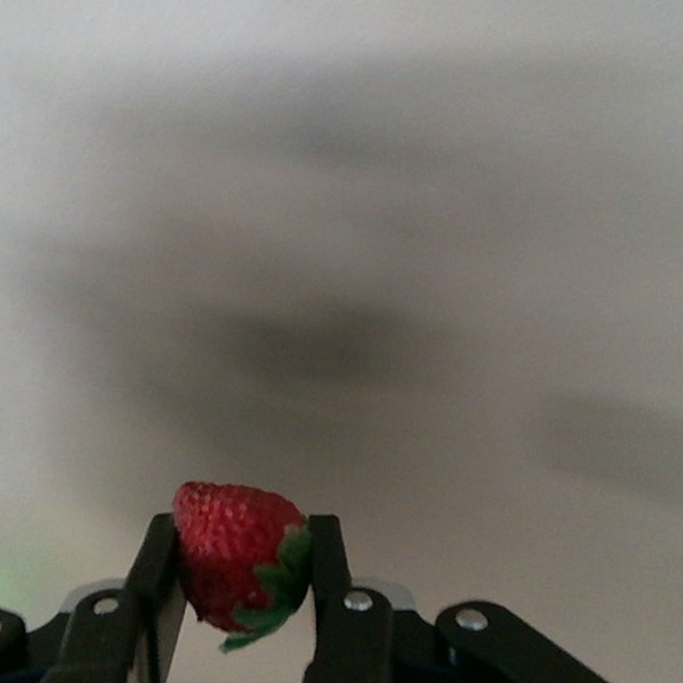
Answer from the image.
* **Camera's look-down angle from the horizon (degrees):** 59 degrees
